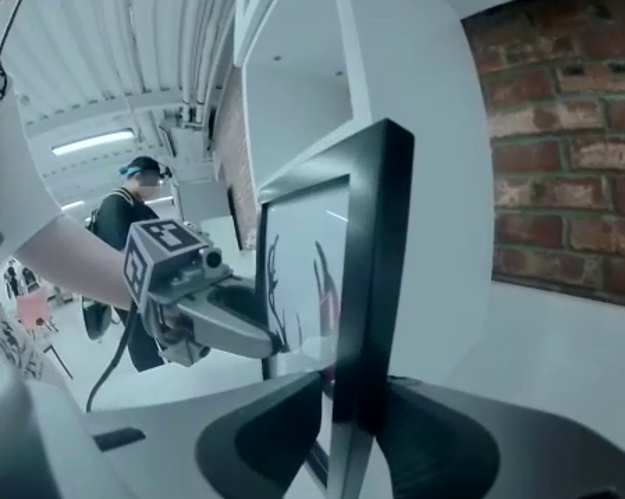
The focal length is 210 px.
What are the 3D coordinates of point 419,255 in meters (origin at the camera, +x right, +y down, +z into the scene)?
(0.076, 0.003, 0.137)

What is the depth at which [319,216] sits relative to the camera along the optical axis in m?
0.117

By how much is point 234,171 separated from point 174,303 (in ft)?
6.854

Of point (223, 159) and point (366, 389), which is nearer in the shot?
point (366, 389)

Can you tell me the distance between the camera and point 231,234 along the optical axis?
2.288 meters

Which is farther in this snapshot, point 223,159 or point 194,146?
point 194,146

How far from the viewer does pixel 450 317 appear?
0.171 metres

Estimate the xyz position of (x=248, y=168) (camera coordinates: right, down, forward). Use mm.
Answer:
(-493, -613, 1564)

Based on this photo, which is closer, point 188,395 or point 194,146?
point 188,395

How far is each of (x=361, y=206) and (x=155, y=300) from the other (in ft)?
0.648

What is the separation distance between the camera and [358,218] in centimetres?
8.1

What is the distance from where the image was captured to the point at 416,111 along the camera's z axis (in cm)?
12.7

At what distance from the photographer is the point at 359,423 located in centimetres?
7.7

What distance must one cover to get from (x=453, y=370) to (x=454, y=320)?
0.078 meters

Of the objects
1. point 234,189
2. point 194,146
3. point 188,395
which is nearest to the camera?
point 188,395

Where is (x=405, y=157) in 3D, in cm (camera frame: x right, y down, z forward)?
(3.5, -3.6, 7.3)

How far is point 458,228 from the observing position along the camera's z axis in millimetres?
165

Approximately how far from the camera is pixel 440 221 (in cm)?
14.8

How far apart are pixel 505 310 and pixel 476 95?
299mm

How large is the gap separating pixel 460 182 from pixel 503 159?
212 mm

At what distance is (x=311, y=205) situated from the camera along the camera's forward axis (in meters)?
0.125

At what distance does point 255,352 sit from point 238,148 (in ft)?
6.323

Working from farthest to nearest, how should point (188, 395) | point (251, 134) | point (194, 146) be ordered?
point (194, 146)
point (251, 134)
point (188, 395)
